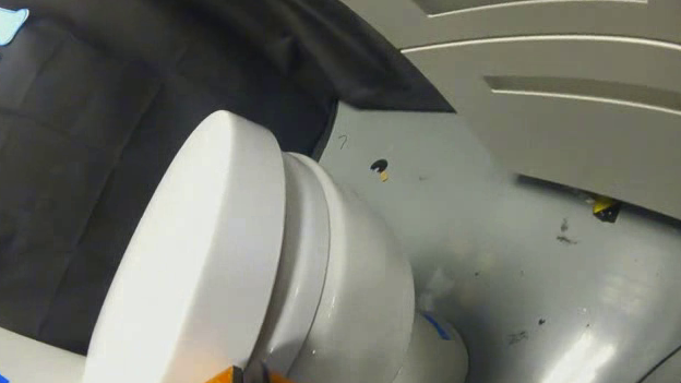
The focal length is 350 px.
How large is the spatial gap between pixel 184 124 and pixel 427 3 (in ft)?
3.077

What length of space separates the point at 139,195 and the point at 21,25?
830 millimetres

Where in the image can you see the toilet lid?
(191, 275)

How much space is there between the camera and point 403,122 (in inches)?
39.14

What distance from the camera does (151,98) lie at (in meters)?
0.937

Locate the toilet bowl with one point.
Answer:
[366,308]

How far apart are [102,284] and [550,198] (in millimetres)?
1181

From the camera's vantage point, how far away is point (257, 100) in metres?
1.147

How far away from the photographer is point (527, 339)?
0.429m

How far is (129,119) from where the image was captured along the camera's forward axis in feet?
2.957

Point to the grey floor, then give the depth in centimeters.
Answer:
(508,253), 55.0 centimeters

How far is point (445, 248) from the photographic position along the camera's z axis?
0.661 metres

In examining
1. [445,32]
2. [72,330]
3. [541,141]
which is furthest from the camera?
[72,330]

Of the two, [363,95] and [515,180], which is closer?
[515,180]

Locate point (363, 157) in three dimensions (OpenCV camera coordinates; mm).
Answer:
(73, -116, 1060)

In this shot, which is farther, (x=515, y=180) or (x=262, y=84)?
(x=262, y=84)

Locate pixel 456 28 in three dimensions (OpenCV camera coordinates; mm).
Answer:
(115, -166, 273)

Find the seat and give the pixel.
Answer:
(306,253)

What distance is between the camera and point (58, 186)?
77.9 cm

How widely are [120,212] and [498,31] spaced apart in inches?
41.25

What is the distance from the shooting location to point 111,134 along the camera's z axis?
2.863 feet
